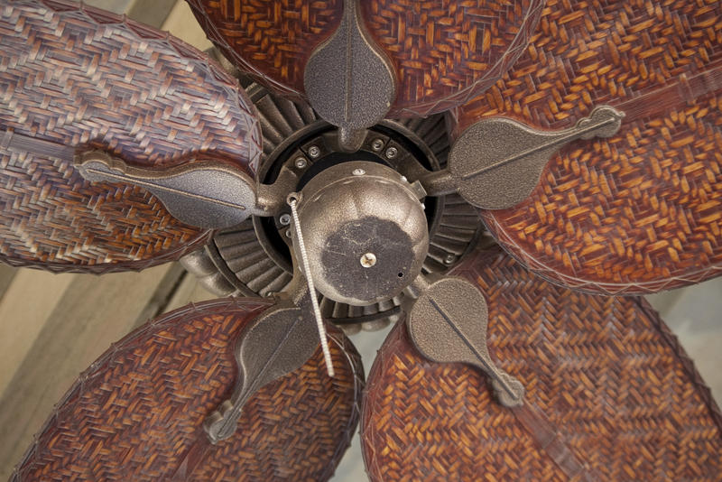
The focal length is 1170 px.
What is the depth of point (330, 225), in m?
1.022
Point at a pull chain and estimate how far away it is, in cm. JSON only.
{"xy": [310, 282], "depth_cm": 102.7}
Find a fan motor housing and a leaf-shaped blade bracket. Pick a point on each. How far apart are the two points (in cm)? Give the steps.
Fan motor housing: pixel (362, 232), depth ≈ 102.3 cm
Leaf-shaped blade bracket: pixel (509, 158), depth ≈ 105.7 cm
Offset across the image ≈ 14.8 cm
Depth offset = 105.7 - 102.3 = 3.4 cm
Distance = √(offset across the image² + depth offset²) = √(14.8² + 3.4²) = 15.2 cm
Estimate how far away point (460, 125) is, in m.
1.082
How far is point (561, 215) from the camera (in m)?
1.094
